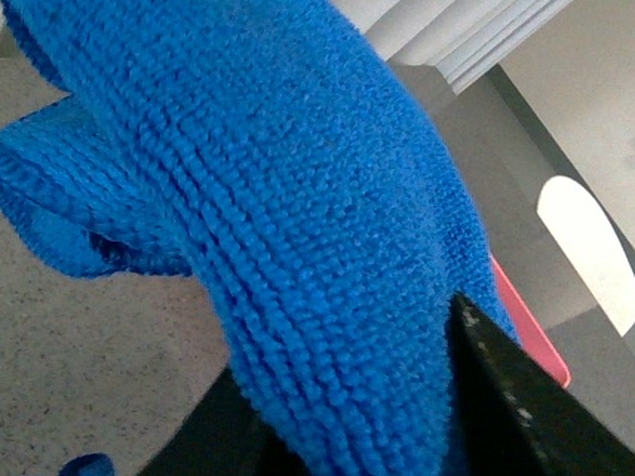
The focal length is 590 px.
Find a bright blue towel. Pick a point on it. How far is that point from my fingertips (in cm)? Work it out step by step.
Where the fingertips would meet: at (363, 314), depth ≈ 10.2 cm
Bright blue towel: at (233, 143), depth ≈ 8.0 cm
Forward = object depth - fingertip depth = 8.0 - 10.2 = -2.2 cm
Right of the fingertips ≈ -1.9 cm
Down from the fingertips ≈ -2.8 cm
Distance = sqrt(forward^2 + right^2 + down^2) = sqrt((-2.2)^2 + (-1.9)^2 + (-2.8)^2) = 4.0 cm
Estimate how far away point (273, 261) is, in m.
0.073
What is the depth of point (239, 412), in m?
0.068
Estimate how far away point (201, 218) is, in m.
0.075
